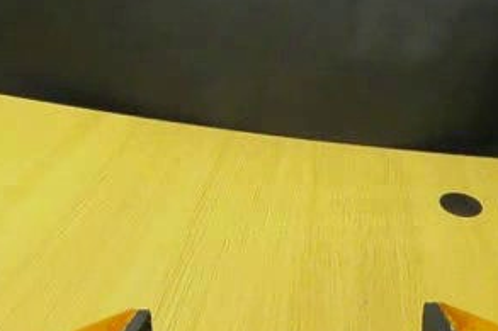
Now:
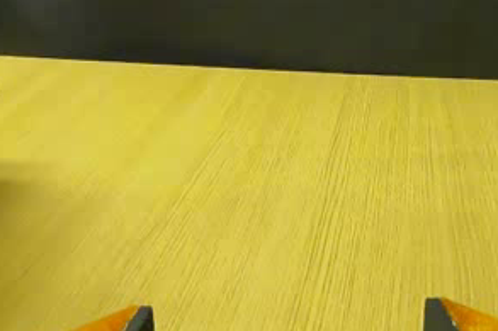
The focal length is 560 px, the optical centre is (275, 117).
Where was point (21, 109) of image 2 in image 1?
out of view
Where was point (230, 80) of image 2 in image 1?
[114, 127]
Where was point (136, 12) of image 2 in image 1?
[37, 53]
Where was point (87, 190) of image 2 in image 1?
out of view
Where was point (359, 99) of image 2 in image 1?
[230, 155]
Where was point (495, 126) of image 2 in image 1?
[353, 189]
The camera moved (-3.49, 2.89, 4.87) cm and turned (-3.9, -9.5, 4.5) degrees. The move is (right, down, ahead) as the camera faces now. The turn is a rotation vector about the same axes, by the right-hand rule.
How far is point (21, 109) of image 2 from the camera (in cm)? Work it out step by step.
Match in image 1: out of view, so can't triangulate
Depth by eye ≈ 62.9 cm
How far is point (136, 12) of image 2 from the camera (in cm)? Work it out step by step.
Match in image 1: (37, 53)
Lens distortion: too large to triangulate
Depth by eye ≈ 75.9 cm
